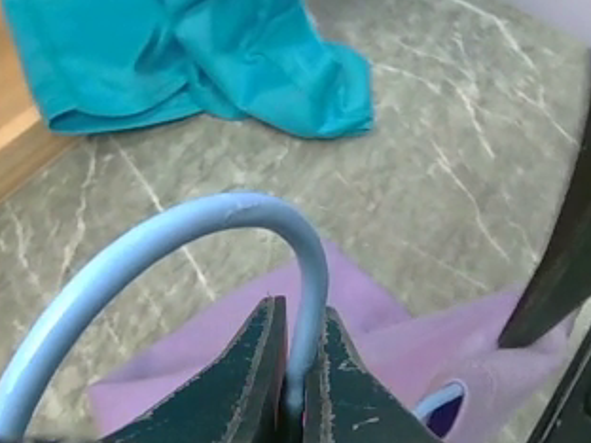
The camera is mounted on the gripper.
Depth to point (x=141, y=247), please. Approximately 9.5 centimeters
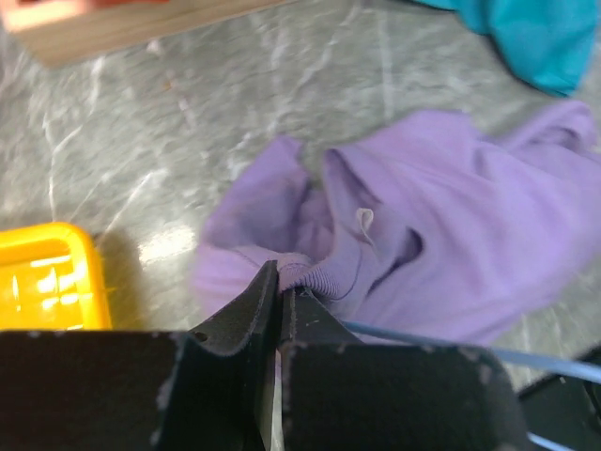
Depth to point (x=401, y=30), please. Approximately 35.6 centimeters
